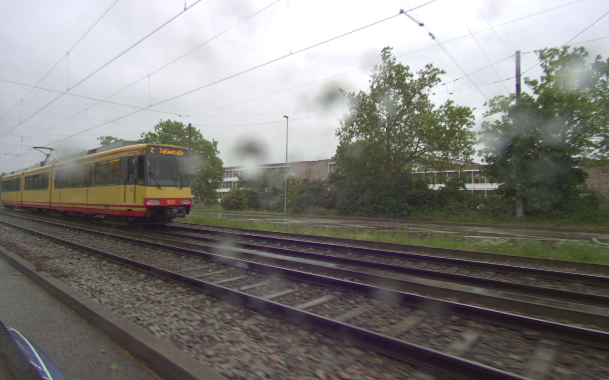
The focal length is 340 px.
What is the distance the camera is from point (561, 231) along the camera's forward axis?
2114cm

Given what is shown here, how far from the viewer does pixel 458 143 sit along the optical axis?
2468 centimetres

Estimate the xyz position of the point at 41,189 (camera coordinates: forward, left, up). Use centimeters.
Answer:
(2395, 1820, 4)

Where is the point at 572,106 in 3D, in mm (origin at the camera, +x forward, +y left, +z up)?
(19738, -15627, 4723)

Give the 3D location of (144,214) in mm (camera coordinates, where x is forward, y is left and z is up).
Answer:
(12999, 6042, -890)

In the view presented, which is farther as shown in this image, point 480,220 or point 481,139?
point 481,139

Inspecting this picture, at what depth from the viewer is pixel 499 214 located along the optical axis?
24.3m

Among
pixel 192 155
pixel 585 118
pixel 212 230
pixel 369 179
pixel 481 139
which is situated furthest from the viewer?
pixel 369 179

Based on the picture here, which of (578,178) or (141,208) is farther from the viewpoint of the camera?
(578,178)

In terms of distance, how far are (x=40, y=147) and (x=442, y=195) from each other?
33.1 metres

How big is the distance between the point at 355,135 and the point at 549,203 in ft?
52.1

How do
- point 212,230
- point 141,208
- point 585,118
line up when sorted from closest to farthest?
point 141,208 → point 212,230 → point 585,118

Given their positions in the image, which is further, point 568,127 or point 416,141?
point 416,141

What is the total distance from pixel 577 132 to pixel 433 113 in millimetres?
8650

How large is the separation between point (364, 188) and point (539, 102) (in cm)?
1452

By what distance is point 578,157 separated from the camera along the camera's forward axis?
21.3 meters

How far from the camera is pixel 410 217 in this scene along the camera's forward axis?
27.4m

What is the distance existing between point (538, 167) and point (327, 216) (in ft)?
55.3

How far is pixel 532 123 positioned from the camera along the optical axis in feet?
73.4

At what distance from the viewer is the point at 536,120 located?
74.1ft

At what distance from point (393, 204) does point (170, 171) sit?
1871 centimetres

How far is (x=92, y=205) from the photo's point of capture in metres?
16.6

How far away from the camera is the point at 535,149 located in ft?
72.4
